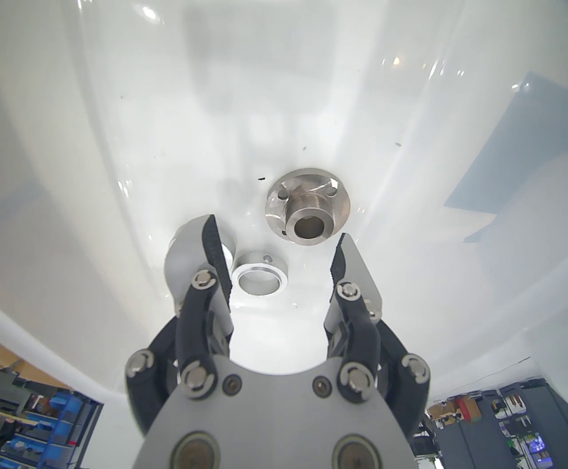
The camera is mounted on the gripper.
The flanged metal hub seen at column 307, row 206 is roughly fifty-five millimetres across.
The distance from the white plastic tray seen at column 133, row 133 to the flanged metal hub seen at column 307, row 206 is one hundred eight millimetres.
